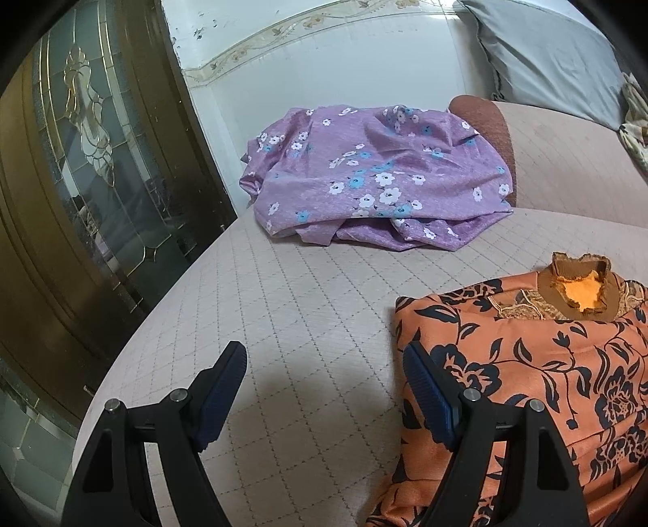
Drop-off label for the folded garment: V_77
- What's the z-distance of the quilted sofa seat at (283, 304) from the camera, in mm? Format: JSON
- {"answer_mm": 300}
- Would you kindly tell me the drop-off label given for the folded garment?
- V_77
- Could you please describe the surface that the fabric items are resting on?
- They are resting on a pale, quilted seat that looks like a sofa.
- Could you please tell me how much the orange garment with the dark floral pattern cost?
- Sorry, the photo can't show its price.
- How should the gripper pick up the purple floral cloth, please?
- Gently pinch a fold, then lift slowly.
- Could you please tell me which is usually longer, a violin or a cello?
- A cello is usually longer than a violin.
